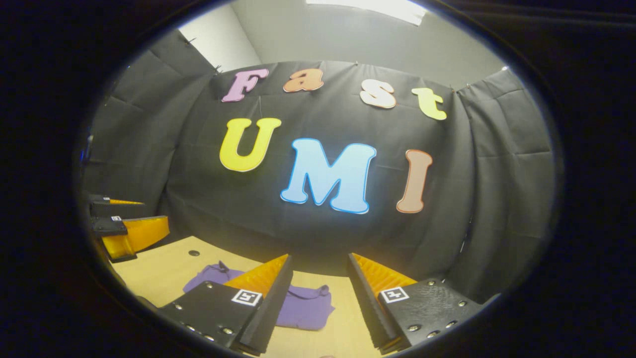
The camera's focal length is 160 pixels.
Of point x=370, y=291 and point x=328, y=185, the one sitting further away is point x=328, y=185.
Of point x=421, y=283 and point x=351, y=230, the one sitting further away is point x=351, y=230.
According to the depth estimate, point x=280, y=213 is 24.4 inches from the camera.
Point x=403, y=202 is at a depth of 23.1 inches.
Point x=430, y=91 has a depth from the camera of 24.7 inches.
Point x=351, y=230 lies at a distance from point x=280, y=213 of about 11.5 inches.
